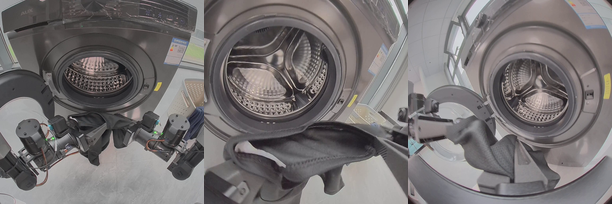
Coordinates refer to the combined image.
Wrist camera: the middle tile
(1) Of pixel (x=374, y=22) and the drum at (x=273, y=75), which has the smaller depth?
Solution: It's pixel (x=374, y=22).
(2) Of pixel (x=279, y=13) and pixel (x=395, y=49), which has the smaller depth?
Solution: It's pixel (x=279, y=13).
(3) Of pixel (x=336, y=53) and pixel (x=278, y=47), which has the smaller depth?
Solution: It's pixel (x=336, y=53).
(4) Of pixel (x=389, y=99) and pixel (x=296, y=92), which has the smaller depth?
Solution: It's pixel (x=296, y=92).
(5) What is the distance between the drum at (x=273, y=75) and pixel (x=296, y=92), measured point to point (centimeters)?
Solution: They're about 17.2 cm apart.
